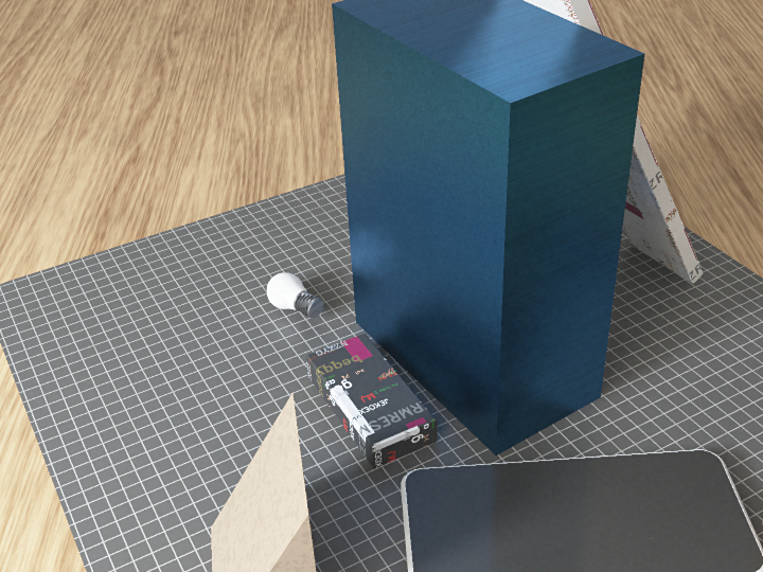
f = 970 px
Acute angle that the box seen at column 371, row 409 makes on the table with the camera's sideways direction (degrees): 62 deg
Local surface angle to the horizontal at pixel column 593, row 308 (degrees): 90 deg
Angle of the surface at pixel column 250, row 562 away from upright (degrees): 31 deg
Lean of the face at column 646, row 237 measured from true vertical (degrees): 30 deg
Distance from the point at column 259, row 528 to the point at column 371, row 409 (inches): 4 inches
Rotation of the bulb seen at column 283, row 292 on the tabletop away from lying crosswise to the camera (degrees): 43 deg
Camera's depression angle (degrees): 37 deg
